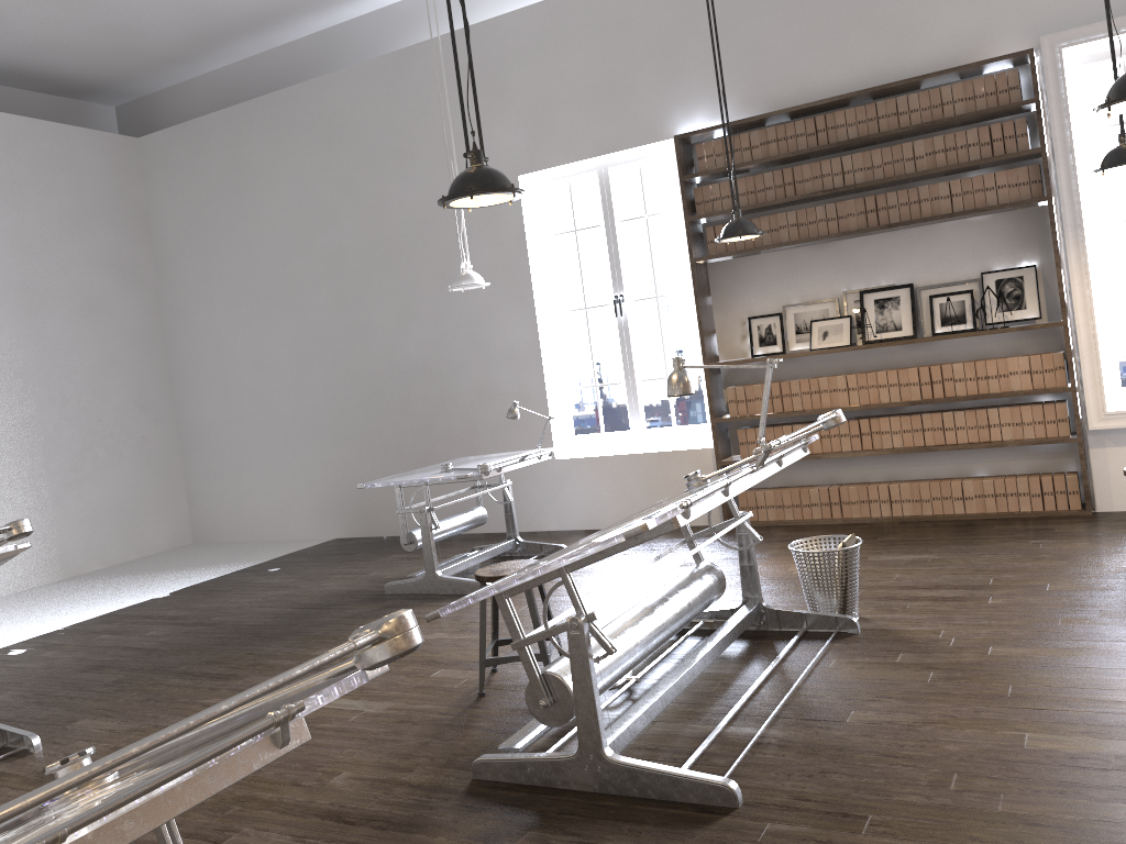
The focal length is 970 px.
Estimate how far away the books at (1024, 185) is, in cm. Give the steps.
Edges: (1021, 166), (1026, 200)
Real size ≈ 22.3 cm
Size in pixels = √((1026 − 1021)² + (200 − 166)²) = 34 px
Distance from the camera = focal length × real size ÷ size in pixels = 970 × 22.3 ÷ 34 = 636.2 cm
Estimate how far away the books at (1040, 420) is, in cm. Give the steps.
Edges: (1036, 402), (1041, 438)
Real size ≈ 24.2 cm
Size in pixels = √((1041 − 1036)² + (438 − 402)²) = 36 px
Distance from the camera = focal length × real size ÷ size in pixels = 970 × 24.2 ÷ 36 = 652.1 cm
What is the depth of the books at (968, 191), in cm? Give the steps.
Edges: (966, 177), (969, 210)
Real size ≈ 22.5 cm
Size in pixels = √((969 − 966)² + (210 − 177)²) = 33 px
Distance from the camera = focal length × real size ÷ size in pixels = 970 × 22.5 ÷ 33 = 661.4 cm
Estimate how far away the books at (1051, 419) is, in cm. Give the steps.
Edges: (1048, 401), (1053, 437)
Real size ≈ 24.2 cm
Size in pixels = √((1053 − 1048)² + (437 − 401)²) = 36 px
Distance from the camera = focal length × real size ÷ size in pixels = 970 × 24.2 ÷ 36 = 652.1 cm
